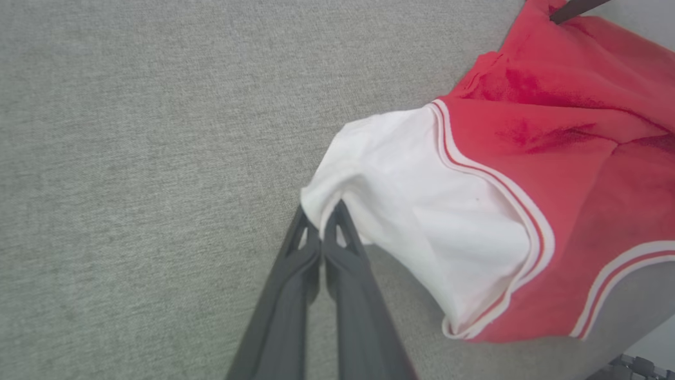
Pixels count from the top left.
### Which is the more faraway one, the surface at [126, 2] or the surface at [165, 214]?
surface at [126, 2]

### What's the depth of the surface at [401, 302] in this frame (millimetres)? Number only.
165

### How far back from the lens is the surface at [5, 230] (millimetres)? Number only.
136

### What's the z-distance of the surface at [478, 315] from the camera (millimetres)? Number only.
141

